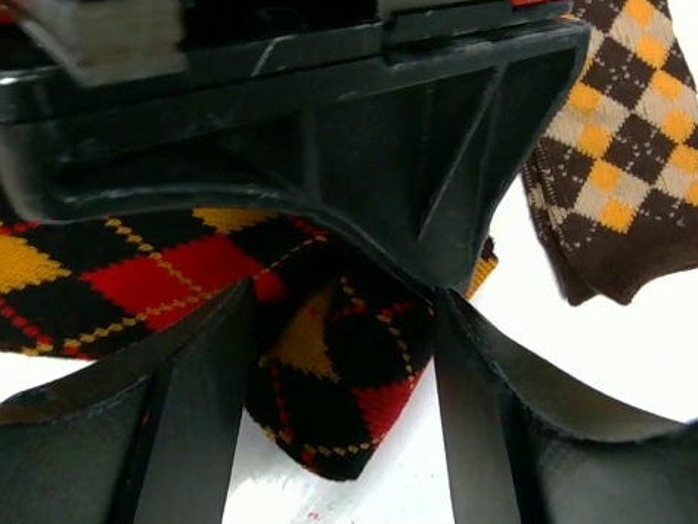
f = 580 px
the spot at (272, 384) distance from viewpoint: 0.16 m
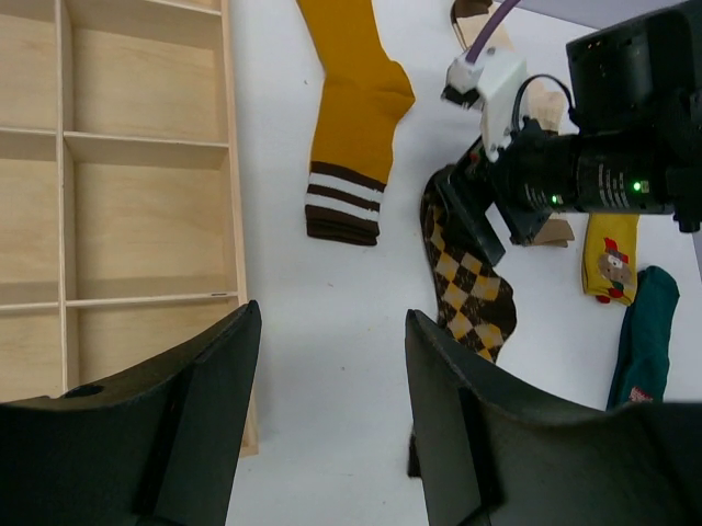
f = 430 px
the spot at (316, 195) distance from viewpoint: 0.39 m
